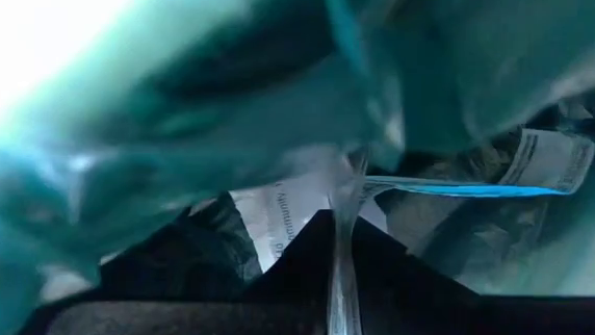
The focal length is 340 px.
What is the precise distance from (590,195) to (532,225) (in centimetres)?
2.7

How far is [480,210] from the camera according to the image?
161 mm

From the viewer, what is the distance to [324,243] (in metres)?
0.078

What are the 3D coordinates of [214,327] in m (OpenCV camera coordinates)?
(-0.009, 0.017, 0.036)

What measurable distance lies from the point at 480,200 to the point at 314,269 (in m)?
0.128

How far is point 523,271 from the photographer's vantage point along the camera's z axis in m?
0.150

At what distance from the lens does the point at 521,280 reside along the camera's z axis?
5.87 inches

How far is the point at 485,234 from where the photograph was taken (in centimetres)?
15.8

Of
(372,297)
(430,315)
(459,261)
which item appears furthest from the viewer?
(459,261)

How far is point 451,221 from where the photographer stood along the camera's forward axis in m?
0.163

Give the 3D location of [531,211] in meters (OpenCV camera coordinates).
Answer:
(0.108, 0.021, 0.153)

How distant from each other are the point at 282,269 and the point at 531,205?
0.467 ft

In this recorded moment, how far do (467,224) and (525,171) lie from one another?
0.122 ft

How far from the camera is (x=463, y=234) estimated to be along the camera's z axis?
160 mm

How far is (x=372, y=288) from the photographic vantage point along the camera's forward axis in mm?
65

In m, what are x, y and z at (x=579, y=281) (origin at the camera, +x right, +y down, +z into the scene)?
(0.121, 0.049, 0.142)

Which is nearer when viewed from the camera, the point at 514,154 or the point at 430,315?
the point at 430,315

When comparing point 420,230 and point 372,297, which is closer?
point 372,297

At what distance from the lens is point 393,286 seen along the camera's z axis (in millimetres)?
59

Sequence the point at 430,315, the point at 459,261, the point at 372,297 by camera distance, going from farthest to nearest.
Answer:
1. the point at 459,261
2. the point at 372,297
3. the point at 430,315

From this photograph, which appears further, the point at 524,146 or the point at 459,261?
the point at 459,261
